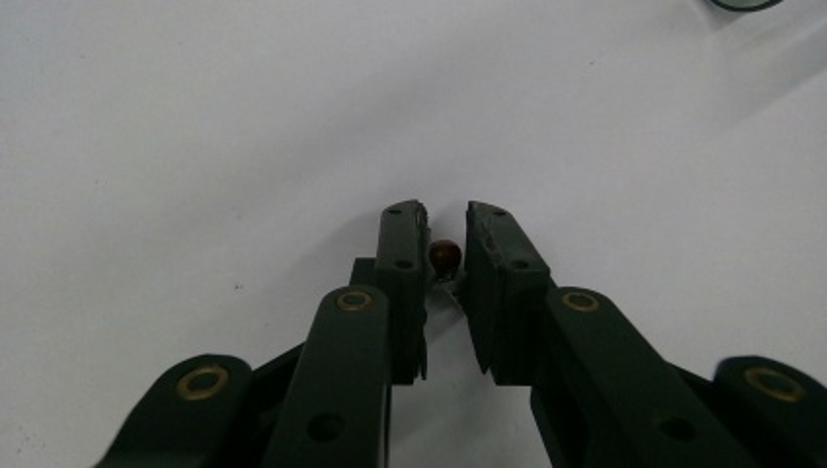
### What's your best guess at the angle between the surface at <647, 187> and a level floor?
0°

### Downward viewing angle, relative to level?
80°

